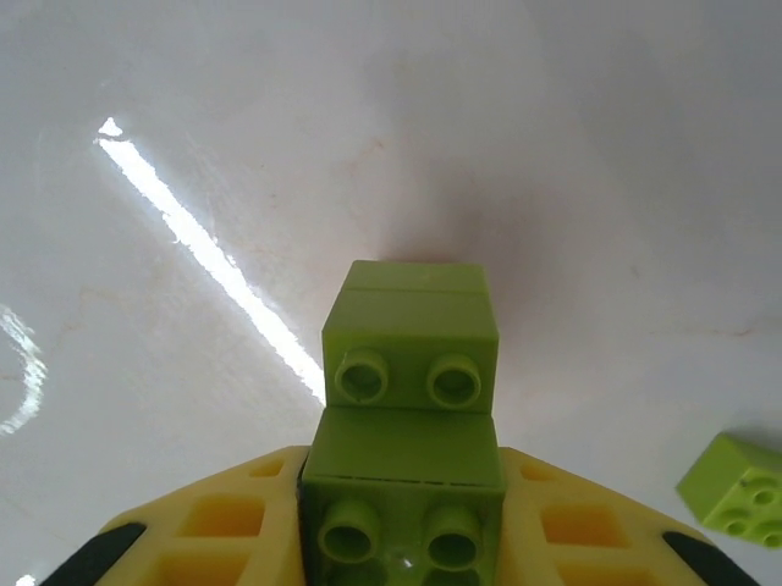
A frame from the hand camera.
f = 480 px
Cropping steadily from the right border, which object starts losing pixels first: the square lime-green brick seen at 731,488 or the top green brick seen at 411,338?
the square lime-green brick
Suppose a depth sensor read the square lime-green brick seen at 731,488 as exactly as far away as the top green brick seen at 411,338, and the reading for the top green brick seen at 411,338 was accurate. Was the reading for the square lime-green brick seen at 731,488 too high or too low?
too low
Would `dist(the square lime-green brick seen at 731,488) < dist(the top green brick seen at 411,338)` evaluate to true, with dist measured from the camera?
no
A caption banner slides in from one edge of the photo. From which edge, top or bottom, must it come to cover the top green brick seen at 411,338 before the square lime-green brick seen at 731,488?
top
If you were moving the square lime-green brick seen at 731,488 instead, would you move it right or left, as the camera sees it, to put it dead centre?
left
